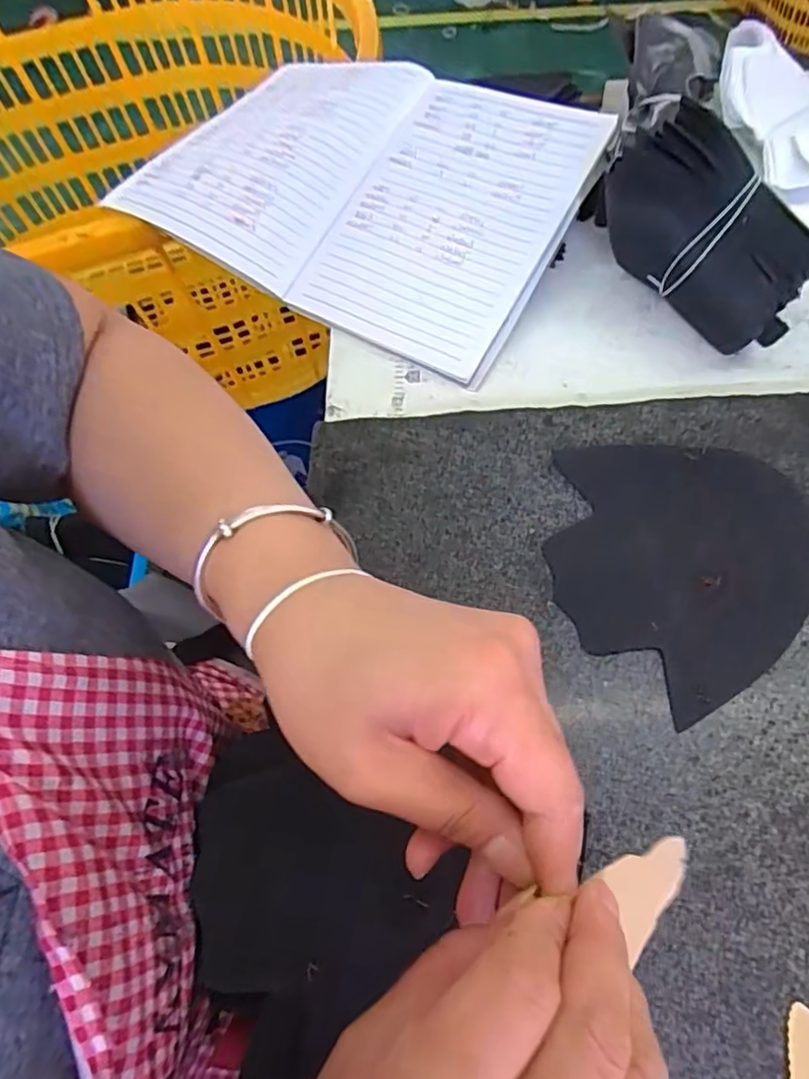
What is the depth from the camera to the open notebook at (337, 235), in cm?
49.1
